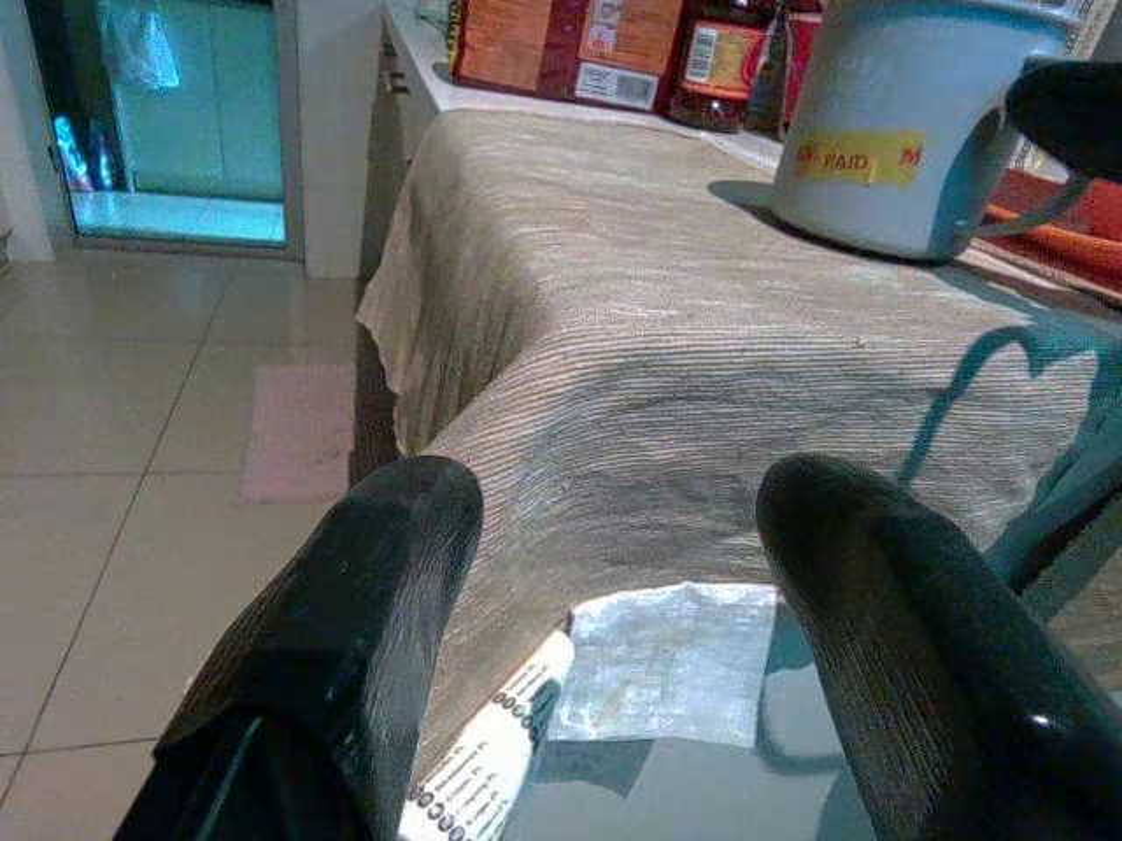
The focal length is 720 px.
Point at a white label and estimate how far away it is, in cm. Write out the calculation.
Location: (602, 83)
Edge pixels: (577, 78), (654, 93)
Size in the image = sqrt((654 - 577)^2 + (93 - 78)^2) = 78 px
Physical size: about 6.8 cm
Distance = focal length * physical size / size in the image = 720 * 6.8 / 78 = 62.8 cm
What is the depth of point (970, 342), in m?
0.209
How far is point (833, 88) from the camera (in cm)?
25.0
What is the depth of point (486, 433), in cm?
16.9
